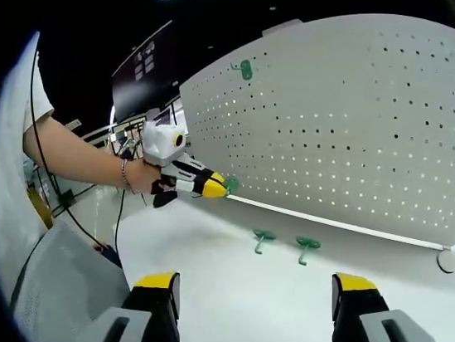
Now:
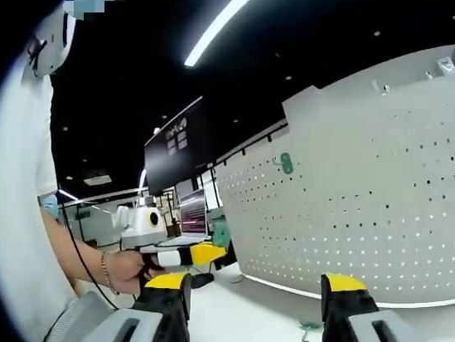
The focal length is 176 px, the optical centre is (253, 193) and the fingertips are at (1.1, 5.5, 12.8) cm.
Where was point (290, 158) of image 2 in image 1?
[250, 64]
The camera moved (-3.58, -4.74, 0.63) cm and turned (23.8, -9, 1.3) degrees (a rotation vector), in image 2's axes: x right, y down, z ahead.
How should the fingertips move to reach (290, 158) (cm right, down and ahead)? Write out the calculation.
Same point in image 1: (250, 64)
Lens distortion: too large to triangulate
Depth by eye ≈ 34.4 cm
Right of the camera ≈ 7.5 cm
Down from the camera ≈ -7.2 cm
Offset = (right, down, depth) − fingertips = (7.5, -7.2, 34.4) − (1.1, 5.5, 12.8) = (6.4, -12.7, 21.6) cm
Is that point where the fingertips would close? no
